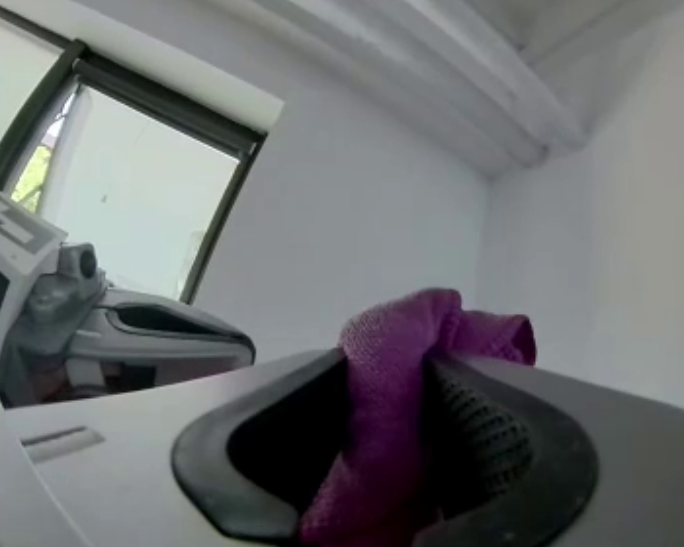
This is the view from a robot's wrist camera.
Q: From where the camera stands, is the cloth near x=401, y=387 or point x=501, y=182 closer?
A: The cloth near x=401, y=387
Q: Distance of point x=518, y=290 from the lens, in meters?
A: 1.027 metres
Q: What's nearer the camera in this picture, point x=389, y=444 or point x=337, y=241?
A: Point x=389, y=444
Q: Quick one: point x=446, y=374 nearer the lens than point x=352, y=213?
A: Yes
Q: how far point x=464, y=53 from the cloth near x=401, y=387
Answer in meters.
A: 1.020 metres
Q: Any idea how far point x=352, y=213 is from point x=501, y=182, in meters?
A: 0.810 metres
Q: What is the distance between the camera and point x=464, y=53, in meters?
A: 0.715 metres
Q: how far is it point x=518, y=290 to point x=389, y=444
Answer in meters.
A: 1.136 metres
